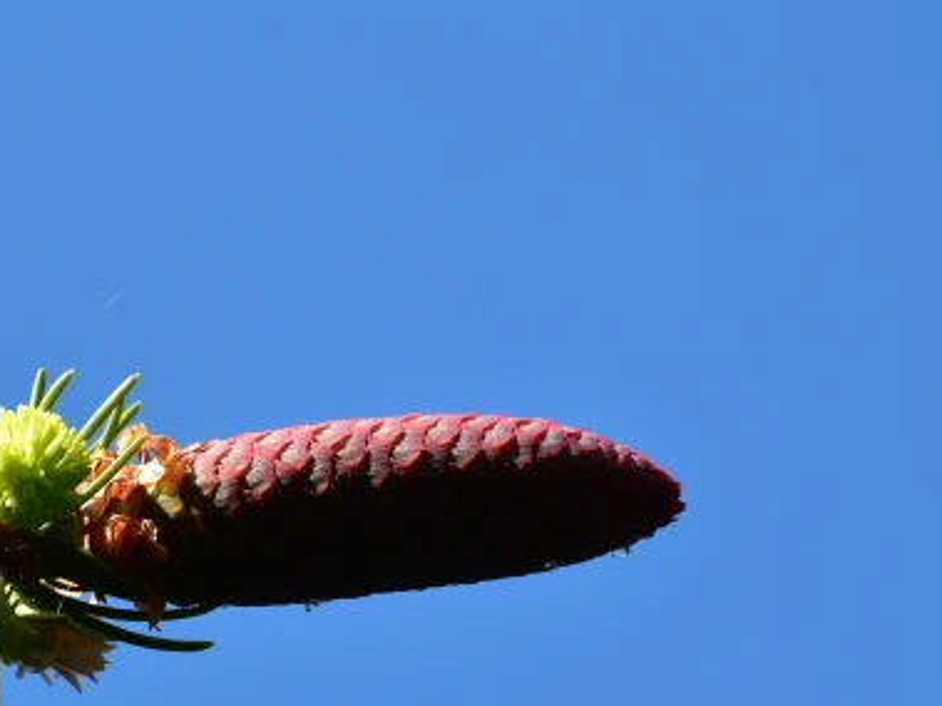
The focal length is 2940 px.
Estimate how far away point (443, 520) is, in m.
0.273
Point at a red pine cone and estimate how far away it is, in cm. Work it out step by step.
Position in the image: (401, 505)
Edges: (162, 530), (674, 481)
Apparent size = sqrt((674 - 162)^2 + (530 - 481)^2) = 514 px
Physical size: about 4.8 cm
Distance = focal length * physical size / apparent size = 2940 * 4.8 / 514 = 27.5 cm
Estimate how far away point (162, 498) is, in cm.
27.8
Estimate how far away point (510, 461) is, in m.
0.273
